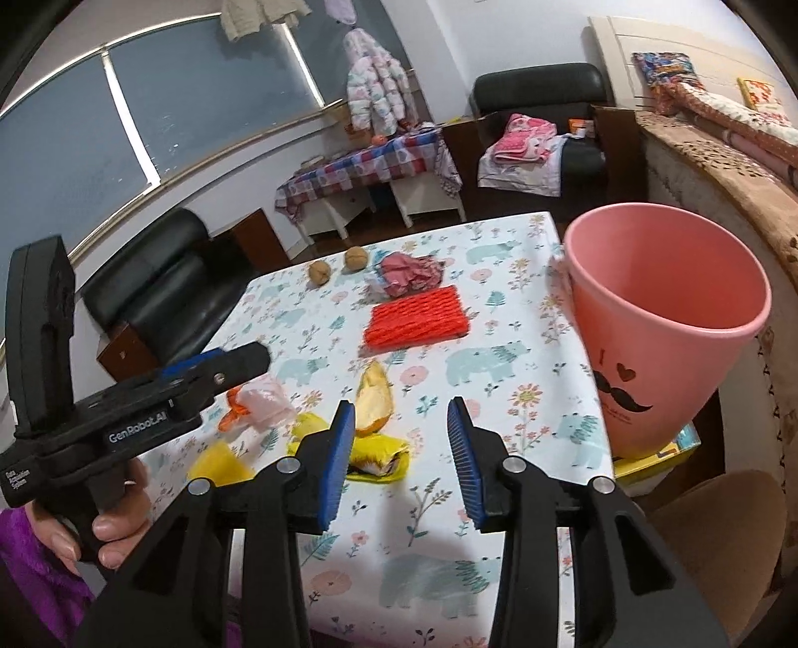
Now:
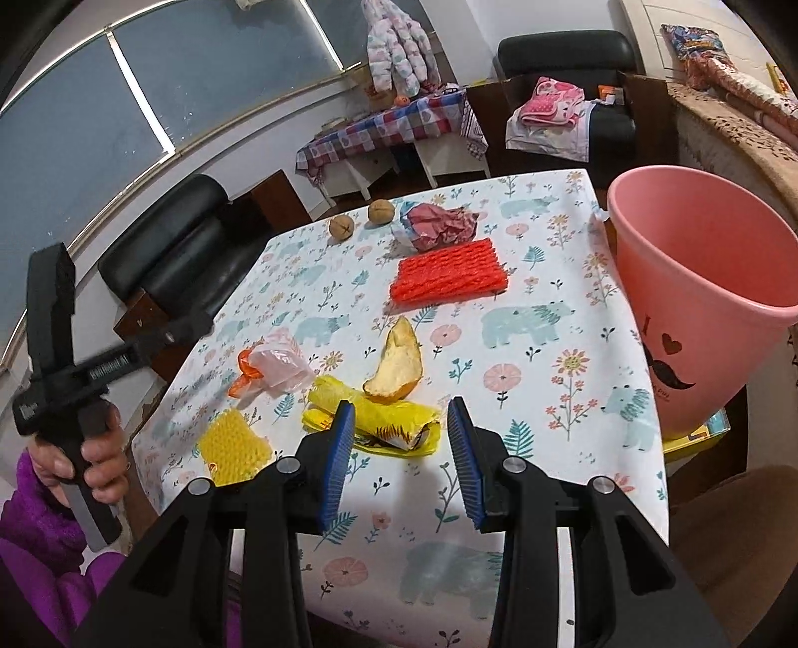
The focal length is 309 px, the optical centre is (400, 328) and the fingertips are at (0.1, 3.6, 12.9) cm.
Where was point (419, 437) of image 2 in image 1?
[391, 465]
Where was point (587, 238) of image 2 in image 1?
[545, 280]
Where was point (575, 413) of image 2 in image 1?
[529, 440]
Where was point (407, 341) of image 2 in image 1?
[379, 381]
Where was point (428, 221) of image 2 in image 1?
[399, 270]
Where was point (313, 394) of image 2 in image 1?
[296, 428]
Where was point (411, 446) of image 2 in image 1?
[384, 472]
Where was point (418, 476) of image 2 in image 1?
[391, 499]
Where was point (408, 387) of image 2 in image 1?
[380, 422]
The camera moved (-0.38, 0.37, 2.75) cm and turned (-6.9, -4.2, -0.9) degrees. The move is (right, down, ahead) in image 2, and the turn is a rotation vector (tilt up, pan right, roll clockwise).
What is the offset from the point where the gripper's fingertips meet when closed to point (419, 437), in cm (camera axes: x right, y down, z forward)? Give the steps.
In image 1: (391, 465)
Lens distortion: too large to triangulate
Depth by eye ≈ 16.7 cm
Right of the camera ≈ 1.1 cm
Down from the camera ≈ 6.2 cm
From the fingertips = (right, down, depth) - fingertips = (1.1, 6.2, 16.7) - (0.1, 3.6, 12.9) = (1.0, 2.6, 3.8) cm
If I closed now, would that point be between the fingertips? no
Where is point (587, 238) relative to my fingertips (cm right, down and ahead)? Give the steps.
In image 1: (545, 280)
Lens distortion: too large to triangulate
Depth by eye ≈ 22.1 cm
Right of the camera ≈ 16.1 cm
Down from the camera ≈ -7.8 cm
From the fingertips = (right, down, depth) - fingertips = (16.1, -7.8, 22.1) - (0.1, 3.6, 12.9) = (16.0, -11.4, 9.2) cm
If I closed now, would that point be between the fingertips? no
